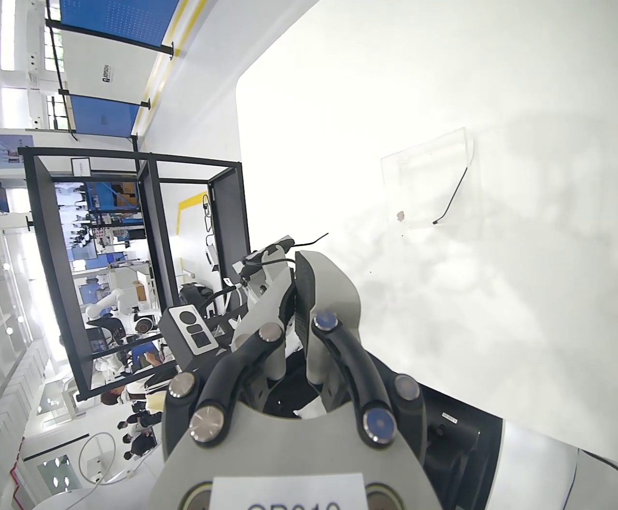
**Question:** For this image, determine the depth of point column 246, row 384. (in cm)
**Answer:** 7.1 cm

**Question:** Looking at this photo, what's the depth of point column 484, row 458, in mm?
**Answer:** 484 mm

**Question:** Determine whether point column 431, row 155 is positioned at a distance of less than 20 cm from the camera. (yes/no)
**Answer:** No

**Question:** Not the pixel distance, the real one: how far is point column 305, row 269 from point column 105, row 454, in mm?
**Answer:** 5245 mm

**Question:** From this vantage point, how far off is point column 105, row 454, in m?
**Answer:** 3.121 m

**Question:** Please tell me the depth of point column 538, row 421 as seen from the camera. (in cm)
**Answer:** 23.4 cm

